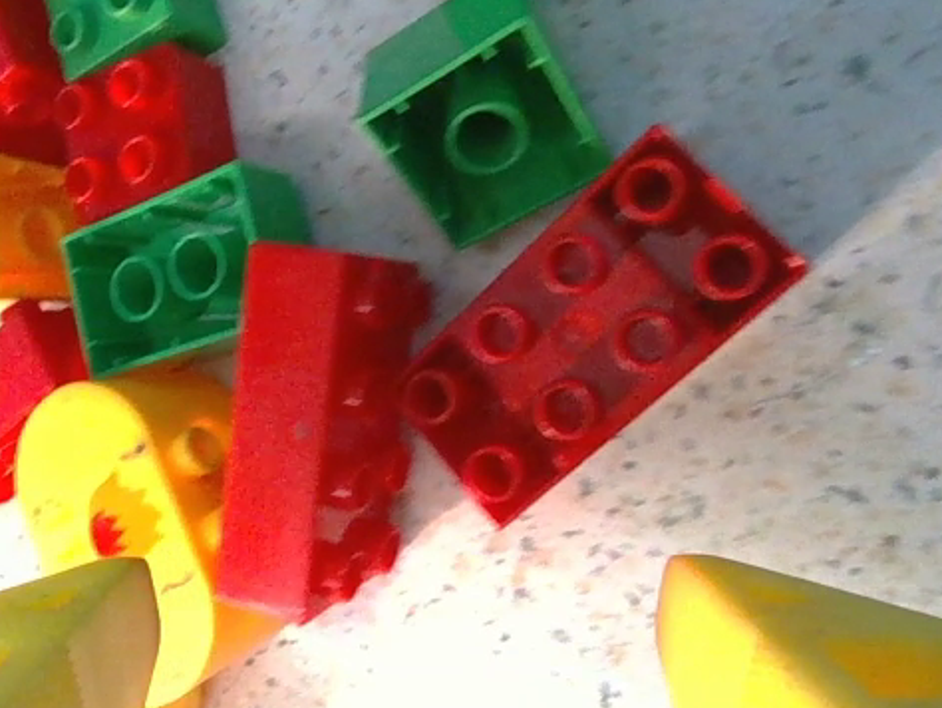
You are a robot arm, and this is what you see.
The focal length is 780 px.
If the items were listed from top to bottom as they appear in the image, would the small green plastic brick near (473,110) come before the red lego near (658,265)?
Yes
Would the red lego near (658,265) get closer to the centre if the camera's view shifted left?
No
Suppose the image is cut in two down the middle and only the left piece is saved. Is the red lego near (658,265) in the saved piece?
No
